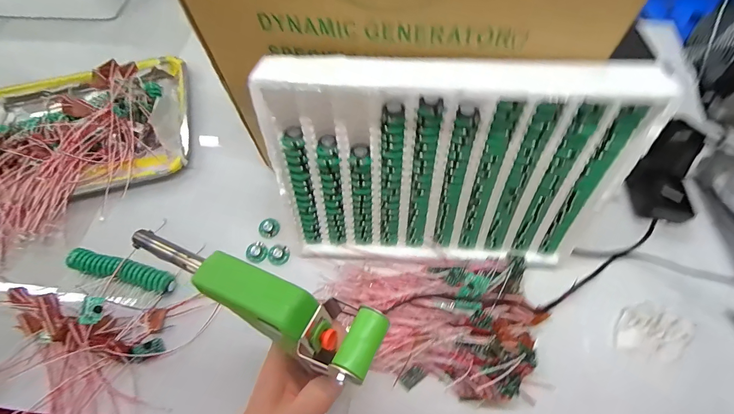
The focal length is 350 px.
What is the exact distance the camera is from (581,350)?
400mm

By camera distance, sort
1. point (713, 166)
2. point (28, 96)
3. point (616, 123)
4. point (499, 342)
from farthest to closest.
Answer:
point (28, 96) → point (713, 166) → point (499, 342) → point (616, 123)

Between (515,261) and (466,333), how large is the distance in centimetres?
10.8

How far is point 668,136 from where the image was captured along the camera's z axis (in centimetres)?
45.8

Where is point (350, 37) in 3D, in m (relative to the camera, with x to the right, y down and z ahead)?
(-0.014, -0.147, 0.302)

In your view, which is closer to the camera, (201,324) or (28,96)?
(201,324)

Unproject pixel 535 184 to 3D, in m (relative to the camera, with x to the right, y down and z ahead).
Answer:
(0.174, -0.023, 0.358)

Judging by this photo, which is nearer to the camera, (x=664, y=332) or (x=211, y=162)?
(x=664, y=332)

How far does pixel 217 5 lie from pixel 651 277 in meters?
0.578

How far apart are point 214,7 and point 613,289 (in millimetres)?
543

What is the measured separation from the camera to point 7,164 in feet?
1.682

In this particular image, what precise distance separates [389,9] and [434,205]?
0.206 meters

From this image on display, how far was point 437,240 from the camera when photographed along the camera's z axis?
1.427ft

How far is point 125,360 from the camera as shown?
0.403 m

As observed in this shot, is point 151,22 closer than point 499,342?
No

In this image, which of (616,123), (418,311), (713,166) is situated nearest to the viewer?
(616,123)

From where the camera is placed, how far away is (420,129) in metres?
0.321

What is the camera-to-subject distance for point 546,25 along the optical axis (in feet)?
0.861

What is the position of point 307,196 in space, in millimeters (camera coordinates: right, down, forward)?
(-69, -12, 398)

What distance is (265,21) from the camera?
30.0cm

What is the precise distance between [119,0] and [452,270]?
0.866 metres

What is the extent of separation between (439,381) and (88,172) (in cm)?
57.5

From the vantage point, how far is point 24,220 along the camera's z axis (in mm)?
485
